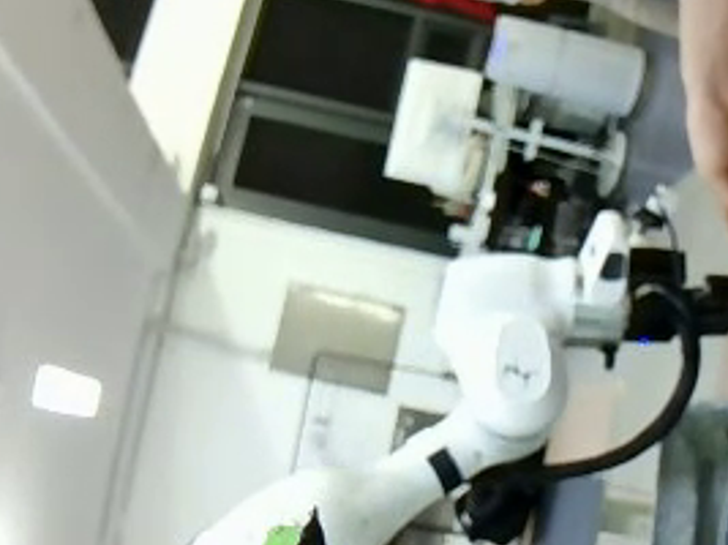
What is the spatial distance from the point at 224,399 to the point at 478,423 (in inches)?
197.57

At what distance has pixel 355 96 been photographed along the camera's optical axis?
6257mm

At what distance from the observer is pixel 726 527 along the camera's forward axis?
0.977 m

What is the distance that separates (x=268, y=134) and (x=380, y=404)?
70.94 inches

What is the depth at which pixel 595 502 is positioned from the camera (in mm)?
1897

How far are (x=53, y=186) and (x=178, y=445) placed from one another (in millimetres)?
2397

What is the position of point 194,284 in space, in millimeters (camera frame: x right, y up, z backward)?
(-1023, -73, -5994)

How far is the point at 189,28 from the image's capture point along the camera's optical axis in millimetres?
6183

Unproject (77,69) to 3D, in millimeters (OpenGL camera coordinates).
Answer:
(-1115, 768, -3712)

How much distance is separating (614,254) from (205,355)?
5.157 m

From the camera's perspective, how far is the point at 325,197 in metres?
6.109

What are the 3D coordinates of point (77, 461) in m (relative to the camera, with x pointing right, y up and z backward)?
(-1.405, -0.906, -4.692)

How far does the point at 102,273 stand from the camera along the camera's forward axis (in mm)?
4606

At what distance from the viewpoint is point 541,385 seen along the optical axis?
91.0cm

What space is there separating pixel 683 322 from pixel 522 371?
15.7cm

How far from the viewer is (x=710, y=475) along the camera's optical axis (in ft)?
3.275

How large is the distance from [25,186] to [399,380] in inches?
114.00

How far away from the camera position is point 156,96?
19.941 feet
